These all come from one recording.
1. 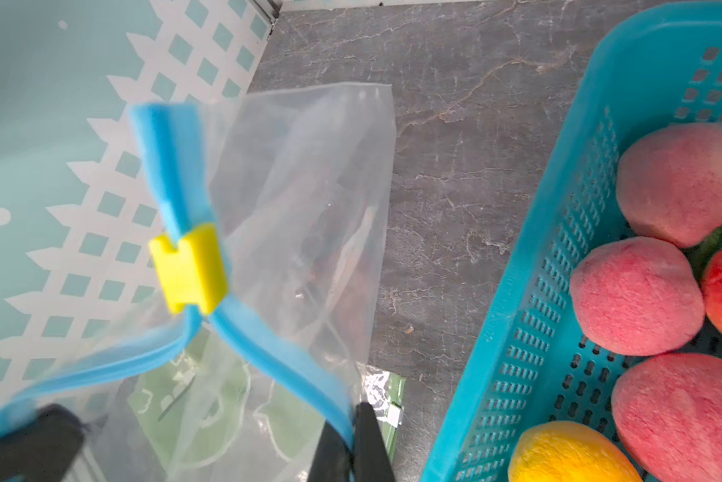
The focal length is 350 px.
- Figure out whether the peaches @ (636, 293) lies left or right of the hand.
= right
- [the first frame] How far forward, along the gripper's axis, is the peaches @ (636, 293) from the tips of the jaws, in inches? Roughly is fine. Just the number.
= 4
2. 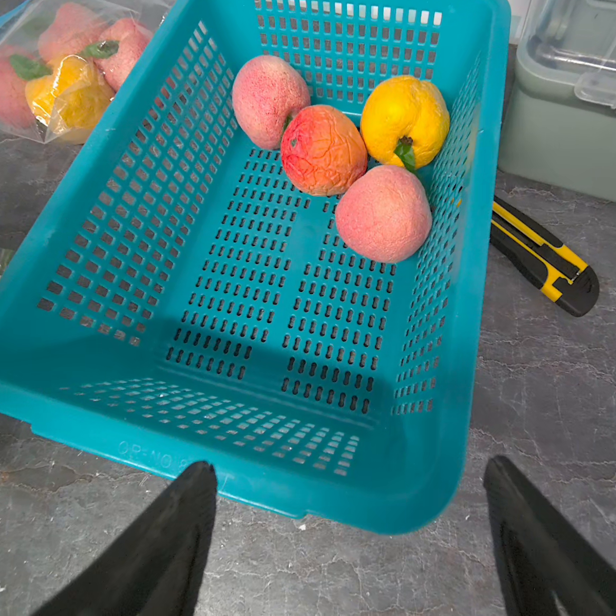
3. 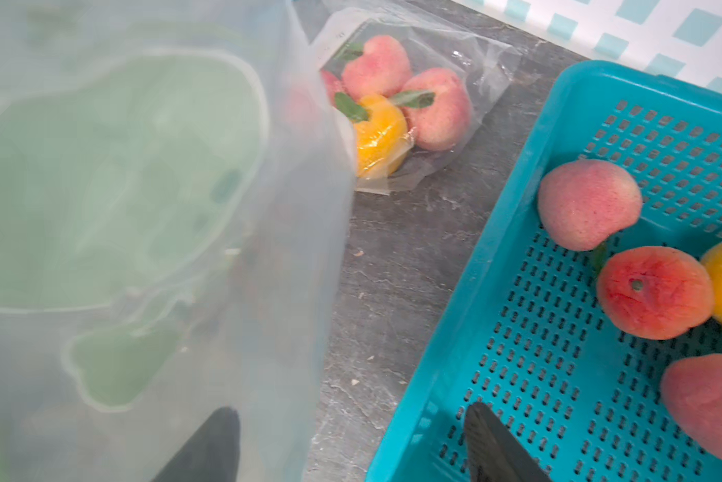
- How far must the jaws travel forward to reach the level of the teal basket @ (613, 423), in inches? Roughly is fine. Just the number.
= 5
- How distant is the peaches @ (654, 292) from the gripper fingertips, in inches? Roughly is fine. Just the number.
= 11
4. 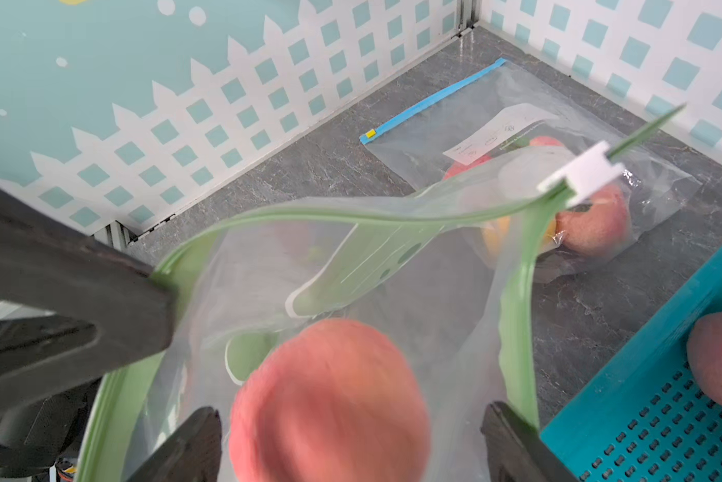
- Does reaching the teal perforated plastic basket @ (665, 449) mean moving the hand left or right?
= right
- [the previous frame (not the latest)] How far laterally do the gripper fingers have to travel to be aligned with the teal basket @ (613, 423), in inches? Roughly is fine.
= 8 to the right
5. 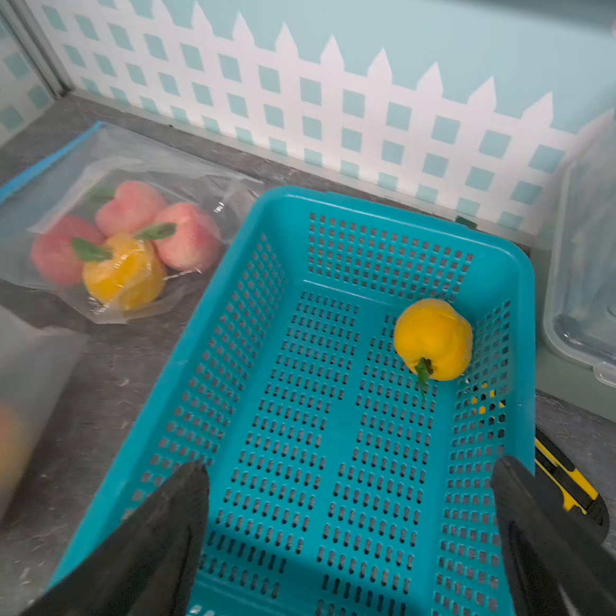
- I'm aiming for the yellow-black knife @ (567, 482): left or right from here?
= right
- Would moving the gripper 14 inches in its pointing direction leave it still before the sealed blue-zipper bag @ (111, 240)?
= No.
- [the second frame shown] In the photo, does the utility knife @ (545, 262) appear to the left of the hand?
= No.
